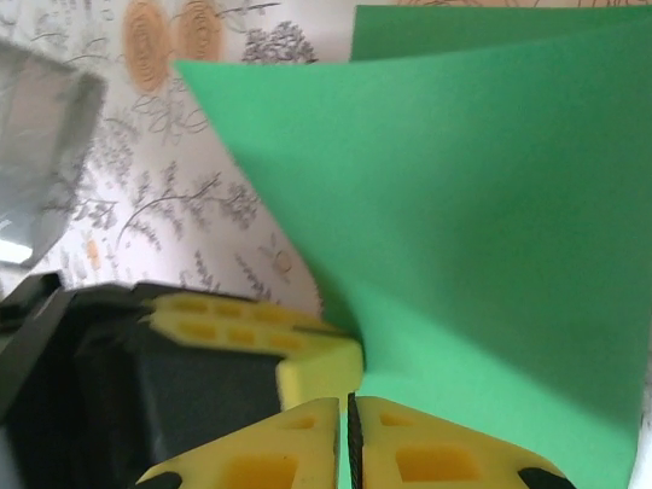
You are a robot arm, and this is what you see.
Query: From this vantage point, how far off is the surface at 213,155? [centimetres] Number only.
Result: 18.6
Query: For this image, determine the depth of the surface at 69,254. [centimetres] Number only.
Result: 32.1
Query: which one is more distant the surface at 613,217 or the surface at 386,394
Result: surface at 386,394
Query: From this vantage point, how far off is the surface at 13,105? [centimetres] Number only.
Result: 8.9
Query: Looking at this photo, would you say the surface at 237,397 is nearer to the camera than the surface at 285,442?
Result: no
